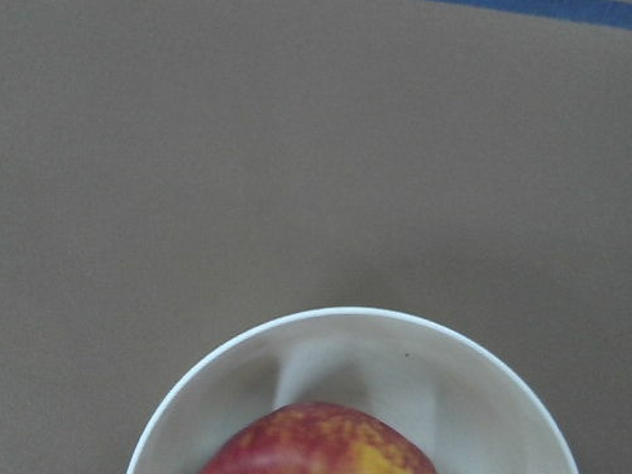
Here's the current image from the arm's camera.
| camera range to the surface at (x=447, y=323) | 20.3 centimeters |
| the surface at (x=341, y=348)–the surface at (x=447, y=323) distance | 4.1 centimeters |
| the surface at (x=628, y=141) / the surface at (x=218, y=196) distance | 14.2 centimeters |
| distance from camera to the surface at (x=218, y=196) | 20.4 centimeters |
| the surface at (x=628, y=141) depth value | 20.9 centimeters |
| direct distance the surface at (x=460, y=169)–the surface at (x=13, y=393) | 16.8 centimeters |
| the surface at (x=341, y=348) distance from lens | 18.5 centimeters |
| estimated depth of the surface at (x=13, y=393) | 19.6 centimeters |
